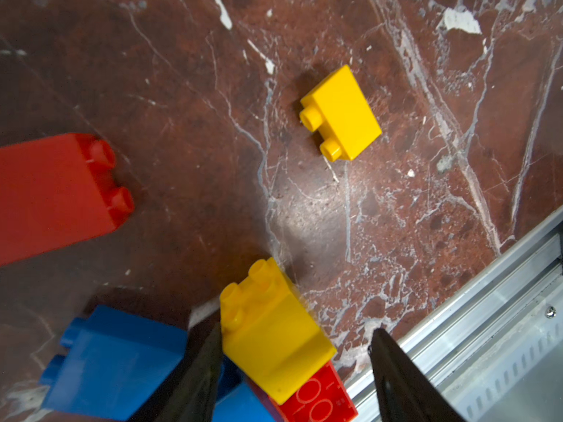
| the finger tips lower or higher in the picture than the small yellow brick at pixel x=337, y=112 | lower |
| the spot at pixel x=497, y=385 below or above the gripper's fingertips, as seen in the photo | below |
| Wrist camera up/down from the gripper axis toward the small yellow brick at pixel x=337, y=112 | up |
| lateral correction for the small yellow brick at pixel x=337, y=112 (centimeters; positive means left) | -1.8 |
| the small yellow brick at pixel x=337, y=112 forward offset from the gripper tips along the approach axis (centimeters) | 4.5 |
